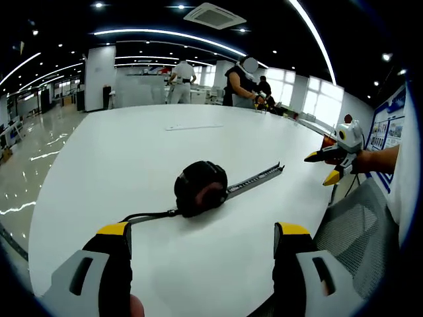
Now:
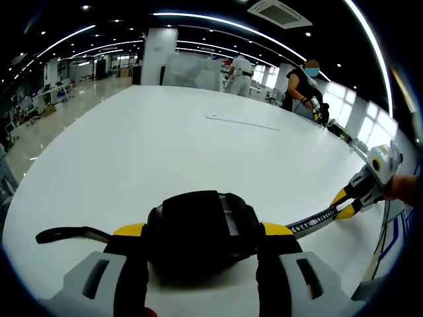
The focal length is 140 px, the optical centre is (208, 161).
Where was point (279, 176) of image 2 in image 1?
[232, 157]
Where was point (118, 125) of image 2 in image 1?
[102, 150]
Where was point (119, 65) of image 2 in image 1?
[62, 93]
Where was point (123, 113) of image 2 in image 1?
[99, 140]
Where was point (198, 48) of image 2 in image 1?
[135, 61]
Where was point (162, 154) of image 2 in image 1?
[151, 162]
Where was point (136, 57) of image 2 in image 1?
[77, 81]
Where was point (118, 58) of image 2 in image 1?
[60, 85]
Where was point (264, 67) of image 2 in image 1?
[200, 67]
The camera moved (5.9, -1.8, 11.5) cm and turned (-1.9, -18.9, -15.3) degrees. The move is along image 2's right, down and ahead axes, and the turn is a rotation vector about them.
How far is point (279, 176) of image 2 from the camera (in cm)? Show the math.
In image 1: (232, 157)
Lens distortion: too large to triangulate
Depth by eye ≈ 26.0 cm
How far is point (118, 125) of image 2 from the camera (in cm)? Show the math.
In image 1: (102, 150)
Lens distortion: too large to triangulate
Depth by eye ≈ 30.6 cm
